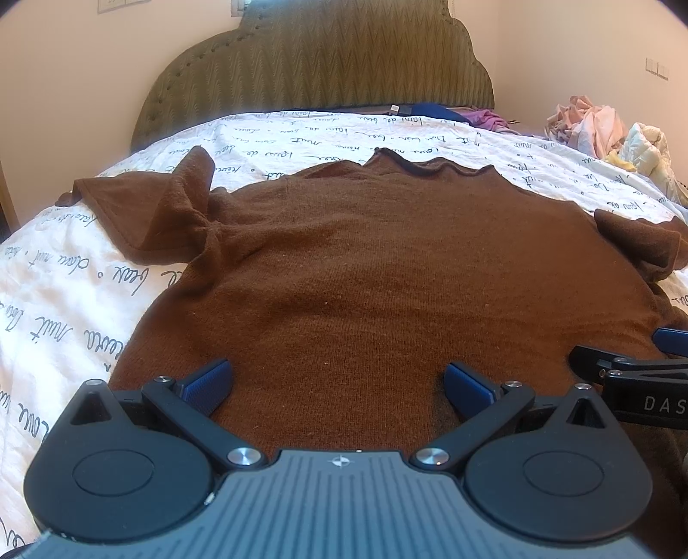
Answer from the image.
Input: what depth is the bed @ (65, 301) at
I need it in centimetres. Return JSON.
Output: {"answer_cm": 16.5}
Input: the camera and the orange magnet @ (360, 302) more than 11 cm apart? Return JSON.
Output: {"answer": null}
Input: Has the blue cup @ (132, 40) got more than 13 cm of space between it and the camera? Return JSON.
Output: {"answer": null}
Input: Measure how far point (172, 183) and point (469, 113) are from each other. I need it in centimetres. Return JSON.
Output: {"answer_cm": 108.3}
